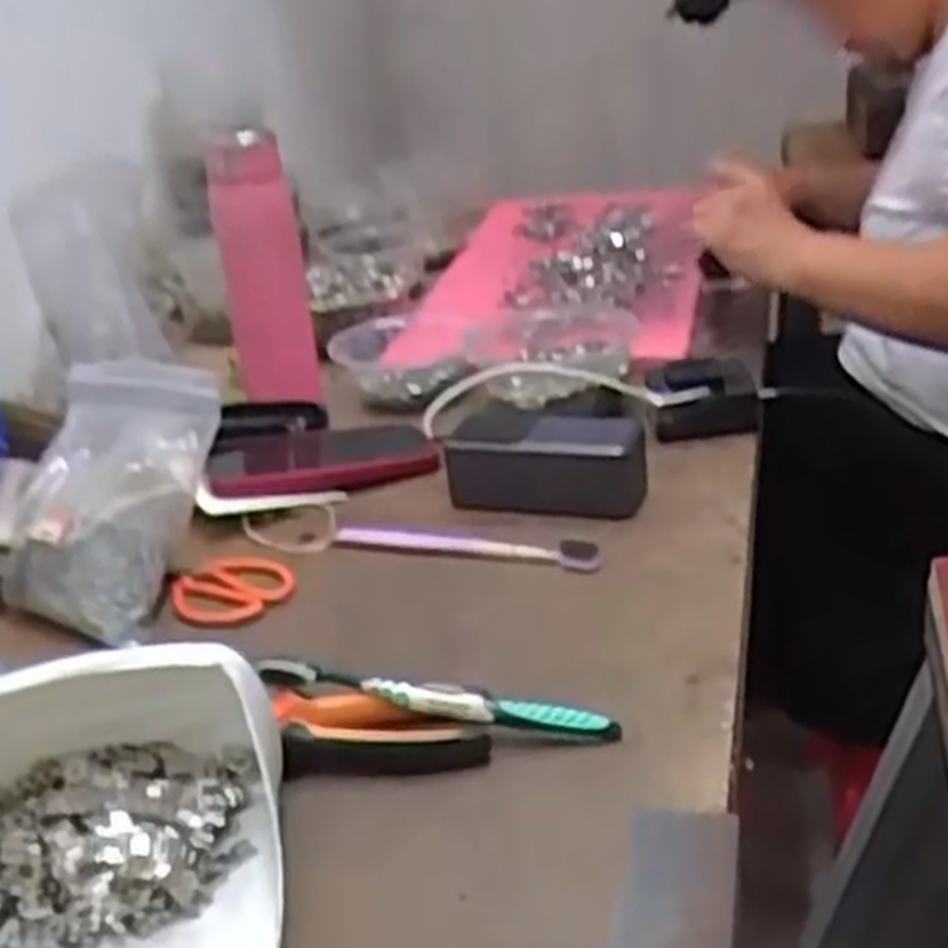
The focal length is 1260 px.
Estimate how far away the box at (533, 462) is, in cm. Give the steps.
Edges: (443, 453), (646, 470)
True size ~ 14.0 cm
Apparent size = sqrt((646 - 443)**2 + (470 - 453)**2) = 204 px
Distance = focal length * true size / apparent size = 1260 * 14.0 / 204 = 86.5 cm
